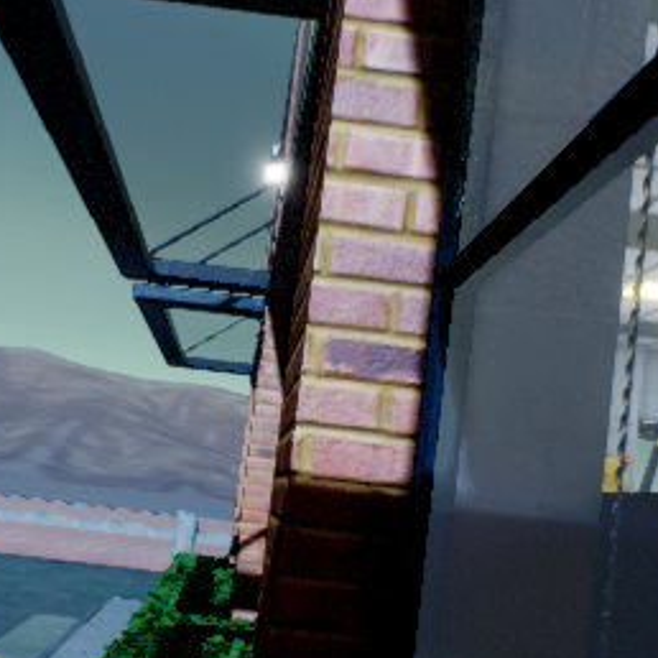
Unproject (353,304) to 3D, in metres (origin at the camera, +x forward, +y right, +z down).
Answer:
(1.88, 0.05, -0.04)

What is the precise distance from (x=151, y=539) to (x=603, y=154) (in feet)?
65.2

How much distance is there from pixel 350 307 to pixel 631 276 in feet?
27.1

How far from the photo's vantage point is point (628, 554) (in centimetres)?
170

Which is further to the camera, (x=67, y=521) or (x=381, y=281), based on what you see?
(x=67, y=521)

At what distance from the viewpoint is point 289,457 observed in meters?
1.86

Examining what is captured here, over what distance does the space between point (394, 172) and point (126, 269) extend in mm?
5006

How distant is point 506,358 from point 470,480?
288mm

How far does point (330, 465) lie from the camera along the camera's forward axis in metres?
1.80

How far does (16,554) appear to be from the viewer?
19009 mm

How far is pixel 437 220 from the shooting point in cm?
194

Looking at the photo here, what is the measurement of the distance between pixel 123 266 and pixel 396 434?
16.7ft

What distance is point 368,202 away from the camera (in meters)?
1.93

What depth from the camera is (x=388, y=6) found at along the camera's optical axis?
6.63 feet

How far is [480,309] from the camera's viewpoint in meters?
1.91

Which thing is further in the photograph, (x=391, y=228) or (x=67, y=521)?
(x=67, y=521)

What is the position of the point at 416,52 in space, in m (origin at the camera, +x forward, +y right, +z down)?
(2.01, 0.19, -0.61)

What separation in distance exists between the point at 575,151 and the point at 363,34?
0.97 m

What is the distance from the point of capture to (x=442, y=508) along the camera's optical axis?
1761 mm

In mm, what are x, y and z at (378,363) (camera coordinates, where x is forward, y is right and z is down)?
(1856, 104, 89)
